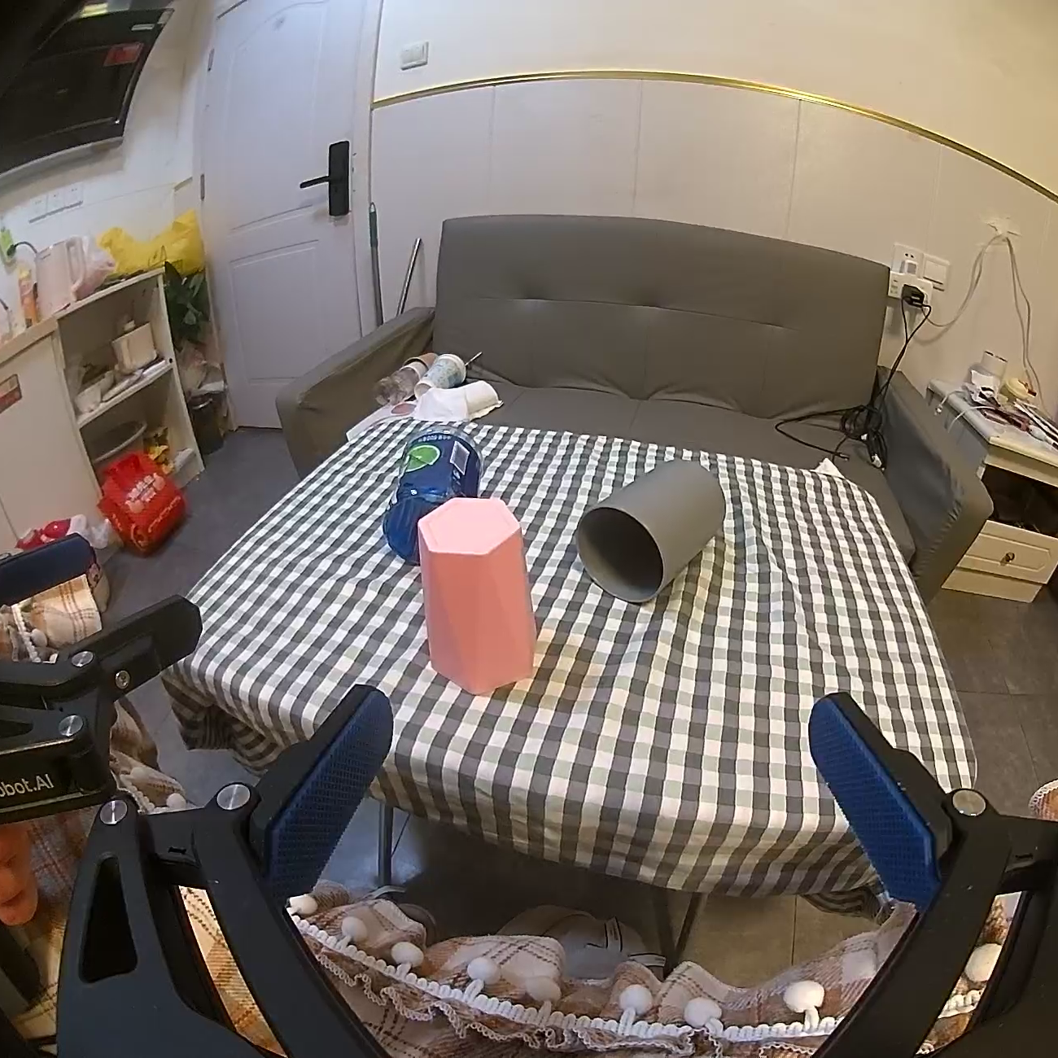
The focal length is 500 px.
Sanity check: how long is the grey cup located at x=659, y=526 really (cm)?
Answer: 11.4 centimetres
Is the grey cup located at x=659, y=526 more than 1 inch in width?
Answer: yes
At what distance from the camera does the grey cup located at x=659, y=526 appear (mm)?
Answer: 307 millimetres
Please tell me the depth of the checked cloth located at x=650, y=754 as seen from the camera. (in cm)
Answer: 24.7 centimetres
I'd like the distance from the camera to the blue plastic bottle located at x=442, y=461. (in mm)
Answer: 354 millimetres
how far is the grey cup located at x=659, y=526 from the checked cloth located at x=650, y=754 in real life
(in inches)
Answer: 5.3 inches
